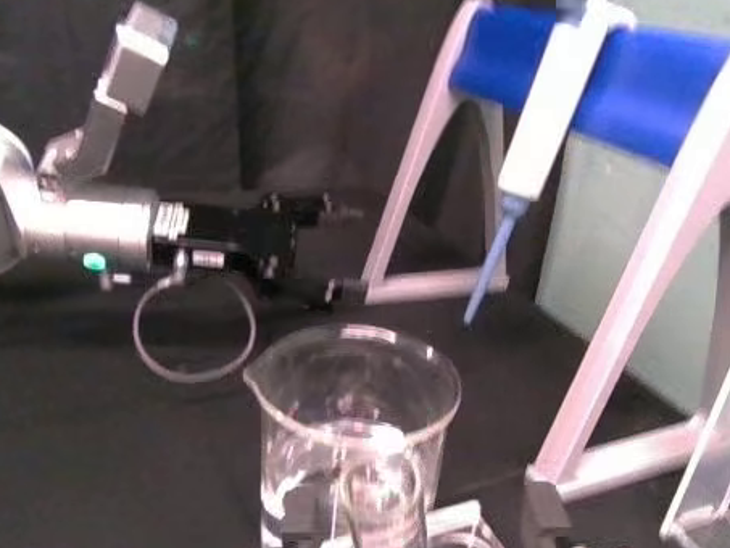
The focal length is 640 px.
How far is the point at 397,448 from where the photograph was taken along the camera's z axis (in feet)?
0.814

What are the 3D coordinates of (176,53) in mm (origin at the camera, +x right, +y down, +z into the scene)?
(-226, -263, 774)

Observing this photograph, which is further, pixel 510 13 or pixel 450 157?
pixel 450 157

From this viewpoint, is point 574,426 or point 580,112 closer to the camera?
point 574,426

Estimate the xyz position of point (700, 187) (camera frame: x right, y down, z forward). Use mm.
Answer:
(169, -43, 318)

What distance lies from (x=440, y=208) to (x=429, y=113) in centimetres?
46.6

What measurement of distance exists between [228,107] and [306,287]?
0.478m

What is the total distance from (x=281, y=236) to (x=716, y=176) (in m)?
0.269

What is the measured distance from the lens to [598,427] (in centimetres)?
47.3

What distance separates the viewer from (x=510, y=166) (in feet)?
1.366

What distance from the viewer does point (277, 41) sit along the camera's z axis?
0.820 metres

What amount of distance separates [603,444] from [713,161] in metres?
0.230

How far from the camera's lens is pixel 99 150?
1.243ft

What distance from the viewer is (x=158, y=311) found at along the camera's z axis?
553 mm

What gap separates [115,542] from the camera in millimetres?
339

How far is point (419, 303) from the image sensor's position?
2.063 ft

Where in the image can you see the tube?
[384, 547]

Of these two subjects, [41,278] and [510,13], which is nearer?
[510,13]
